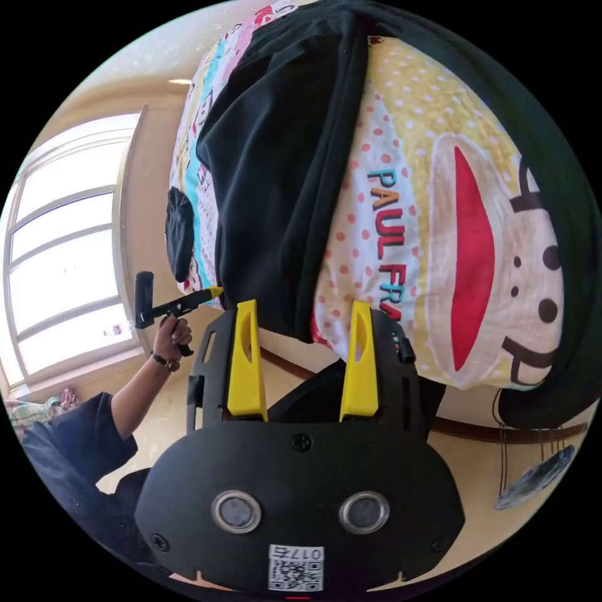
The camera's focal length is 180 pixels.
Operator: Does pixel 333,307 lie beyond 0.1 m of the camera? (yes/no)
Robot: yes
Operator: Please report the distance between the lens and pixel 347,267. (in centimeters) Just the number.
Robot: 14.4
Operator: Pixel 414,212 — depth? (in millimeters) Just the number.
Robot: 95
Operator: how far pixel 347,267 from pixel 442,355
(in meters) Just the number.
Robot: 0.111
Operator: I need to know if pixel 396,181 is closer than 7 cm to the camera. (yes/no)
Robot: no
